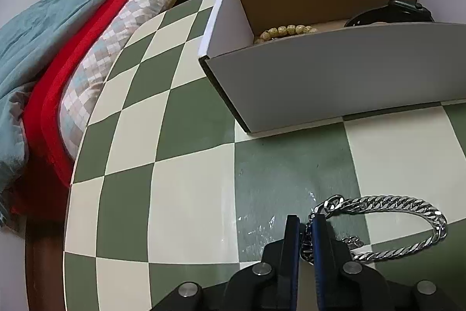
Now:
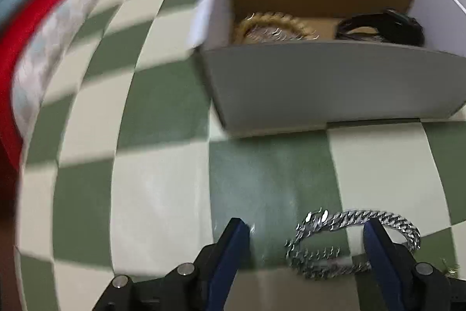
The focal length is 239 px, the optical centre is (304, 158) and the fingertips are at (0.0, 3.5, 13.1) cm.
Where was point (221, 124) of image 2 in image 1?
[243, 126]
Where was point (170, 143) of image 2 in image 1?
[201, 149]
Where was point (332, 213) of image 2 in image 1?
[348, 200]
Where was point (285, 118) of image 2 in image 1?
[301, 114]
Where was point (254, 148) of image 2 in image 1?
[275, 146]
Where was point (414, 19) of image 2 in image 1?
[420, 5]
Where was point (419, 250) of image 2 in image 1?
[448, 238]
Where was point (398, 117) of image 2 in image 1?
[417, 103]
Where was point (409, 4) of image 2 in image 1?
out of view
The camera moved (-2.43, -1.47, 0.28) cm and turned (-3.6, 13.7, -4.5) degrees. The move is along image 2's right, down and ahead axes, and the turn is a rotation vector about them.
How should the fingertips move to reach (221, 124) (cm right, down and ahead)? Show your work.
Same point in image 1: (243, 126)
Lens distortion: small
Corrected for the turn = (243, 126) rotated by (3.6, -13.7, 4.5) degrees = (179, 99)
Parallax in x = 179 - 221 = -42 px
Pixels from centre = 179 - 304 = -125 px
Depth = (focal length * move right - pixels from centre * move ahead) / parallax = (239 * (-2.43) - (-125) * 0.28) / (-42) = (-580.77 - (-35)) / (-42) = -545.77 / (-42) = 13.0 cm
Right of the camera ≈ -4.8 cm
Down from the camera ≈ -2.0 cm
From the fingertips = (right, down, depth) - fingertips = (-4.8, -2.0, 13.0) - (0.0, 3.5, 13.1) = (-4.8, -5.5, -0.1) cm
If I closed now, would that point be between the fingertips? no
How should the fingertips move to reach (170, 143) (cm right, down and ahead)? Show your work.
Same point in image 1: (201, 149)
Lens distortion: too large to triangulate
Estimated depth ≈ 14.3 cm
Right of the camera ≈ -9.1 cm
Down from the camera ≈ -1.1 cm
From the fingertips = (right, down, depth) - fingertips = (-9.1, -1.1, 14.3) - (0.0, 3.5, 13.1) = (-9.1, -4.6, 1.2) cm
If I closed now, would that point be between the fingertips? no
